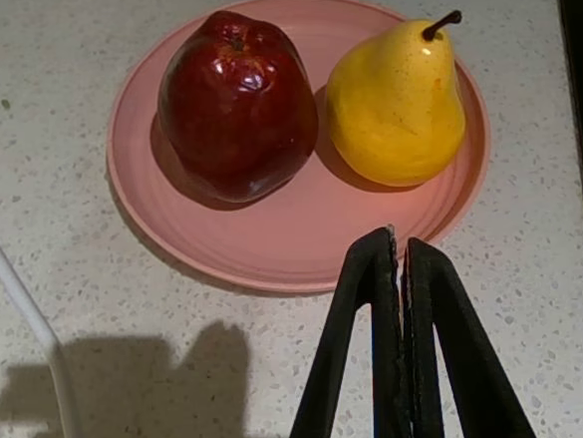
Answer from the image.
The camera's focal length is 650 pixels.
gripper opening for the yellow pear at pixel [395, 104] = 6.4 cm
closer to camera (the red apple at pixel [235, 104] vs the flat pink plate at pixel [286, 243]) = the red apple
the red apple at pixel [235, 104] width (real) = 7.0 cm
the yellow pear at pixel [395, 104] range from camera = 29.3 cm
